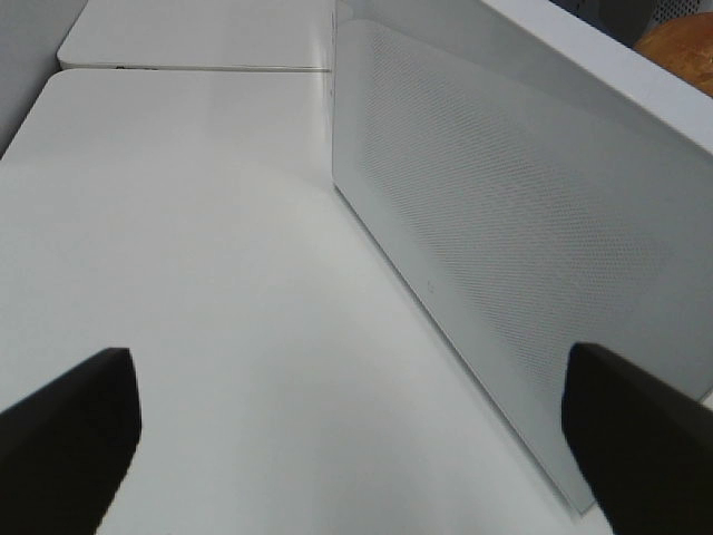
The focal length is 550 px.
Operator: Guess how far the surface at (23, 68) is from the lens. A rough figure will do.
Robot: 59 centimetres
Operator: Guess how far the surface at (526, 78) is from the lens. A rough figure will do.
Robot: 24 centimetres
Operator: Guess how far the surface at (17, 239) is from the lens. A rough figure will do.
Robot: 46 centimetres
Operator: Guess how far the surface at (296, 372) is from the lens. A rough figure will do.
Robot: 38 centimetres
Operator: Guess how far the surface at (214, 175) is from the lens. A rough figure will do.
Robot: 52 centimetres
